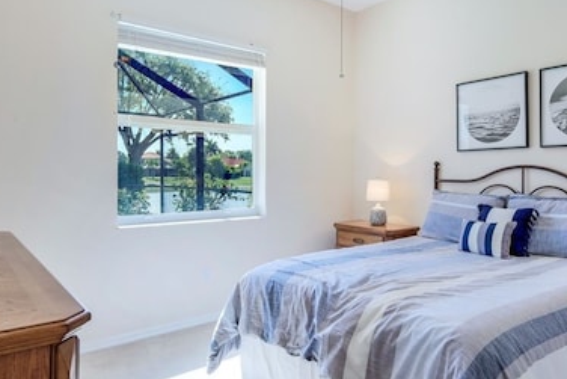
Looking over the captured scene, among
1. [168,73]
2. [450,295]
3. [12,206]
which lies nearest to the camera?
[450,295]

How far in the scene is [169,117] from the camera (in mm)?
3446

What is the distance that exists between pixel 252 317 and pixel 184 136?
5.87 feet

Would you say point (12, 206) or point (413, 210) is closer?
point (12, 206)

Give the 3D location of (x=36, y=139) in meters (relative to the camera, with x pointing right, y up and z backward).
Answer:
(-1.55, 0.32, -2.80)

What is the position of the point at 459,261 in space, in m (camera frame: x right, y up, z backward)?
(1.02, -0.41, -2.47)

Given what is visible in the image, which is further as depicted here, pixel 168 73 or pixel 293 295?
pixel 168 73

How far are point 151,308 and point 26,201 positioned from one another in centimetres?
115

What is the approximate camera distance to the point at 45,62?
281cm

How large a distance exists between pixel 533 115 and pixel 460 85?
0.65m

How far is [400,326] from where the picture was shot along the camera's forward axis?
163 centimetres

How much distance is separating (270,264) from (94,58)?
74.1 inches

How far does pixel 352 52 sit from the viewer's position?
14.8 feet

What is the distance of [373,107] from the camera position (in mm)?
4342

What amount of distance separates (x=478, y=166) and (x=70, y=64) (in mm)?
3116

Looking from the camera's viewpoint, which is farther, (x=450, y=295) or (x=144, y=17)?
(x=144, y=17)

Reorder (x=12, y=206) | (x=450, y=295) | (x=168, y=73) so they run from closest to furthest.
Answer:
(x=450, y=295) → (x=12, y=206) → (x=168, y=73)

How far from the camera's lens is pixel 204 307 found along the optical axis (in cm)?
357

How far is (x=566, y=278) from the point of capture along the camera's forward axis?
2.09m

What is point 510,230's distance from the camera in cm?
265

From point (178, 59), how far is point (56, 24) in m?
0.90

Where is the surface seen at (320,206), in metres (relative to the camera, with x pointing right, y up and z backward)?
(0.38, -0.16, -4.31)

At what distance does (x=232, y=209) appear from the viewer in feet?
12.7
